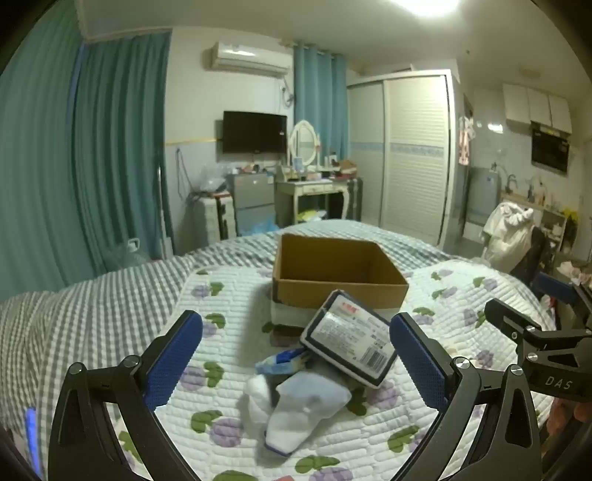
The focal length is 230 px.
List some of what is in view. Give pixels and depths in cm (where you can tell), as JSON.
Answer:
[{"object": "grey checked bed sheet", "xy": [92, 303]}, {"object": "barcode", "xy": [373, 359], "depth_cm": 23.2}]

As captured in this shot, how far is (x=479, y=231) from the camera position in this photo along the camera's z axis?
2.452 metres

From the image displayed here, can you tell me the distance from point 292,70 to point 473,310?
282.7 centimetres

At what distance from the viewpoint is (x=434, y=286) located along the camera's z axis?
18.84 inches

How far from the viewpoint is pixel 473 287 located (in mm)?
391

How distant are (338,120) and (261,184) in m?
1.511

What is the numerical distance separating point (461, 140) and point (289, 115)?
1976 millimetres

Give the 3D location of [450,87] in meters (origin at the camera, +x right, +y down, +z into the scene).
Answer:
(1.558, -1.599, 1.428)

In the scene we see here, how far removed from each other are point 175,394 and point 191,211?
1957 millimetres

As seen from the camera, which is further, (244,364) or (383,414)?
(244,364)

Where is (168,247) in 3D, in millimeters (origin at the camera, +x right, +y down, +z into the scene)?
(-1115, -9, 1832)

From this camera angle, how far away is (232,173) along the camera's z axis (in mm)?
1853

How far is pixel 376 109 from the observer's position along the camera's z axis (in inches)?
88.92

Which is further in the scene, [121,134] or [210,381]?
[121,134]

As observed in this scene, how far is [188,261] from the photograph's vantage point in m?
0.551

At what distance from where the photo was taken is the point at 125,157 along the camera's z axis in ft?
4.799

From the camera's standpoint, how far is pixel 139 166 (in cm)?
160.7

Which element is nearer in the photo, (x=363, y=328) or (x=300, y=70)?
(x=363, y=328)
